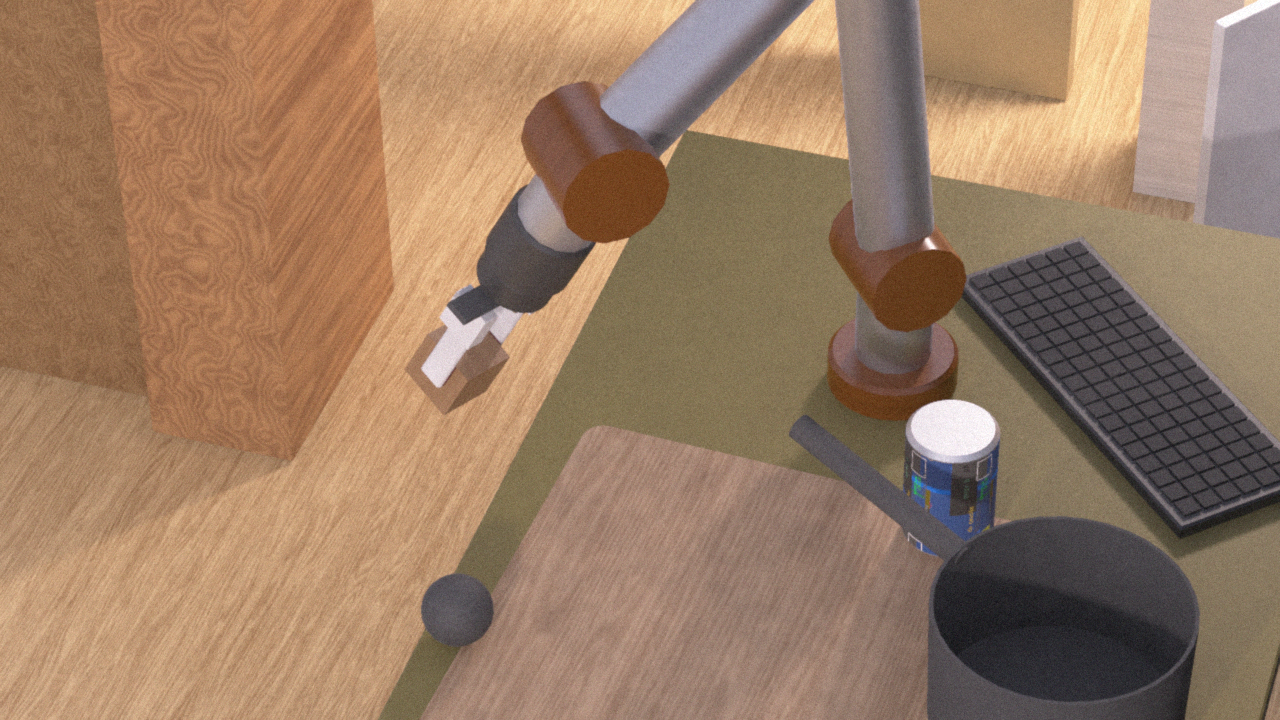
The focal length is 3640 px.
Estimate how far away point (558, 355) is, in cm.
420.4
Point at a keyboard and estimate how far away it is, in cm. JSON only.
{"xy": [1130, 385], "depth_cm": 303.9}
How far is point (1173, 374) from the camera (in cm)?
305.2
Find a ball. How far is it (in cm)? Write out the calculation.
Position in the image: (457, 610)
Opposite edges: (441, 577), (473, 642)
Size in the image = sqrt((473 - 441)**2 + (642 - 577)**2) = 72 px
Real size ~ 5.6 cm
Distance from the camera = focal length * real size / size in the image = 3640 * 5.6 / 72 = 283.1 cm
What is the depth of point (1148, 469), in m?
2.959
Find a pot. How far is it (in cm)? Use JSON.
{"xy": [1040, 611], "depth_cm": 283.2}
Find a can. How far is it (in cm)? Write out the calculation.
Position in the image: (952, 466)
Opposite edges: (946, 525), (955, 400)
Size in the image = sqrt((955 - 946)**2 + (525 - 400)**2) = 125 px
Real size ~ 9.9 cm
Distance from the camera = focal length * real size / size in the image = 3640 * 9.9 / 125 = 288.3 cm
